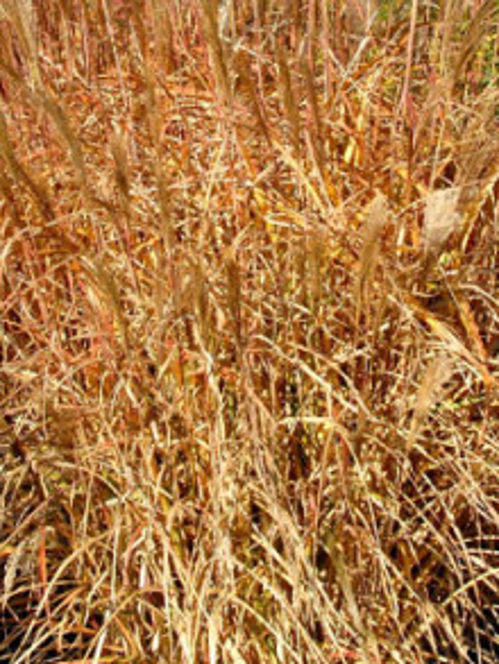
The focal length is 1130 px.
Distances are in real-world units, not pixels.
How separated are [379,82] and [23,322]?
1.00 m

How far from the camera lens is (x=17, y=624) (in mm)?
2593

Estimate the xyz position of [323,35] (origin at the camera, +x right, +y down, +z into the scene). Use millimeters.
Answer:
(159, -637, 2417)

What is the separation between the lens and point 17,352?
2.53 metres

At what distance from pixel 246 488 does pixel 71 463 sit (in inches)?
14.5

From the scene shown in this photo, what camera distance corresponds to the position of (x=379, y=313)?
214 cm

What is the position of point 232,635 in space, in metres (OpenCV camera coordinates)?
(-0.03, 0.57, 2.13)

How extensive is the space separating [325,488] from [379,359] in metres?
0.29

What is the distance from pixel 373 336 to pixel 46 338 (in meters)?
0.72

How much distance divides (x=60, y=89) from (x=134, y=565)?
1201 mm

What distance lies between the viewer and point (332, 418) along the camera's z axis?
6.80 ft

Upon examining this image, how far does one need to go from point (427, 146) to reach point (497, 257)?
290 millimetres

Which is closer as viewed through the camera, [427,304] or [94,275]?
[94,275]

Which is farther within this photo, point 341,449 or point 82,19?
point 82,19

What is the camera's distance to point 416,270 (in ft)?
7.30

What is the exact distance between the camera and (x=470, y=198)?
7.56 feet

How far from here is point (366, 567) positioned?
2.18 m

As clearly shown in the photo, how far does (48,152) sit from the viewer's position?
266 cm

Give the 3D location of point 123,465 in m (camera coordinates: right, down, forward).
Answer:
(-0.24, 0.25, 2.13)

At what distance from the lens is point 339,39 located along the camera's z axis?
2.61m
